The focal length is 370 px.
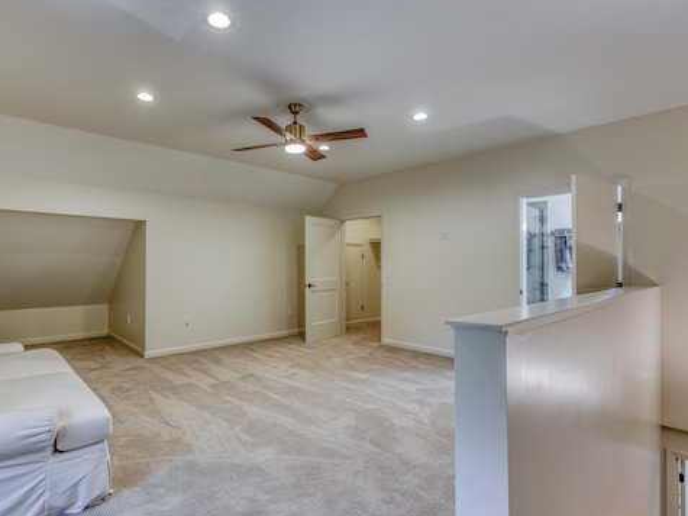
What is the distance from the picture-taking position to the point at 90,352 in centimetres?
480

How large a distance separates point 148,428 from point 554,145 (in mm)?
4813

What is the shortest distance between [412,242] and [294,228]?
2.20 metres

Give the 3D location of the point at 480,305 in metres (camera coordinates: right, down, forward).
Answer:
(1.65, 0.60, 4.83)

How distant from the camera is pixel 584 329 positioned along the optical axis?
1691 millimetres

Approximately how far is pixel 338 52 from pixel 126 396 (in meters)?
3.45

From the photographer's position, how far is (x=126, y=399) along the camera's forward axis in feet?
10.6

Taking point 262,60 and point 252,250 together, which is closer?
point 262,60

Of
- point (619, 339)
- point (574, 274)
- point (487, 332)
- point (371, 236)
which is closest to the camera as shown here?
point (487, 332)

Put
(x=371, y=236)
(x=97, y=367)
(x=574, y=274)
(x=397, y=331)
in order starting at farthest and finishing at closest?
(x=371, y=236) > (x=397, y=331) > (x=97, y=367) > (x=574, y=274)

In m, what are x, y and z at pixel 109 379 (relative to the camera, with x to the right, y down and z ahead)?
(-2.60, 1.34, 3.75)

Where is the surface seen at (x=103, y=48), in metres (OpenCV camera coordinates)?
(-1.51, -1.31, 2.21)

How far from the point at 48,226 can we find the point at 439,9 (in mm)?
4836

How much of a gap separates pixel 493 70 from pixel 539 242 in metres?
2.93

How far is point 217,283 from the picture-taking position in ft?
17.8

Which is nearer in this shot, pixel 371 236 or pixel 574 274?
pixel 574 274

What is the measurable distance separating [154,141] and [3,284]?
10.6 feet

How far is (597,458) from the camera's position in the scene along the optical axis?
1.79 metres

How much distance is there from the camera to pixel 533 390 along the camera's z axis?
120cm

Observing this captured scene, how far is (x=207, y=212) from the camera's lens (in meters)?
5.35

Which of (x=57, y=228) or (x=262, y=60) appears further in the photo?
(x=57, y=228)

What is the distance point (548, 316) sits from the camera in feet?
4.27

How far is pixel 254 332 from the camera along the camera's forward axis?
5.87 meters
